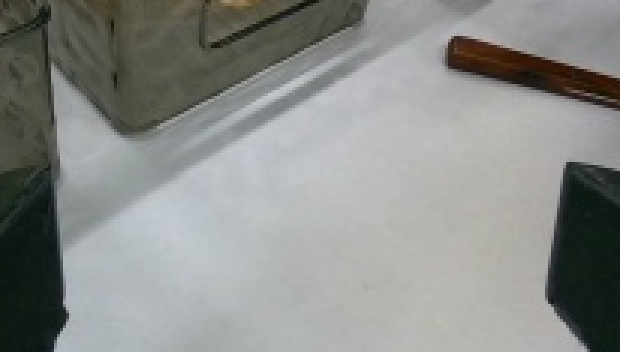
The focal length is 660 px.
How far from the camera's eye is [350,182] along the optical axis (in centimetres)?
26.7

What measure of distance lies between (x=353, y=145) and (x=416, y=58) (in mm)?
74

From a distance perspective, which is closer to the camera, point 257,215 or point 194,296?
point 194,296

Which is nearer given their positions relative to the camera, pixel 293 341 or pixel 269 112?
pixel 293 341

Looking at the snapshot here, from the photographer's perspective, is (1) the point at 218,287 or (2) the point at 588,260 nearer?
(2) the point at 588,260

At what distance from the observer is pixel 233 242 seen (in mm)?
238

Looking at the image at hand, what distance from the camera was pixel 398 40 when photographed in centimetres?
33.5

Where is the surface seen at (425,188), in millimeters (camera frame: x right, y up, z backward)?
(47, -5, -273)

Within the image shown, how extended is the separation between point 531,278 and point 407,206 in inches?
2.06

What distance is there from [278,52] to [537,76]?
0.126 meters

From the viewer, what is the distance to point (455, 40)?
12.79 inches

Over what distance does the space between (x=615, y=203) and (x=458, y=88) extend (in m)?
0.236

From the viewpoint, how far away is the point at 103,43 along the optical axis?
23.1 cm

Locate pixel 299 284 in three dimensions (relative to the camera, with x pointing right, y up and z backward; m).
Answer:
(-0.004, -0.038, -0.232)

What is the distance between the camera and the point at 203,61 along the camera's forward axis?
258mm

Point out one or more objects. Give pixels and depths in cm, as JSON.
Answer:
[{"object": "fork", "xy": [579, 76], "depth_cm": 32.4}]

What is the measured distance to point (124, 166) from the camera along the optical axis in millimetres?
251

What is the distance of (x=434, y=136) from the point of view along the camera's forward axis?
0.293 m
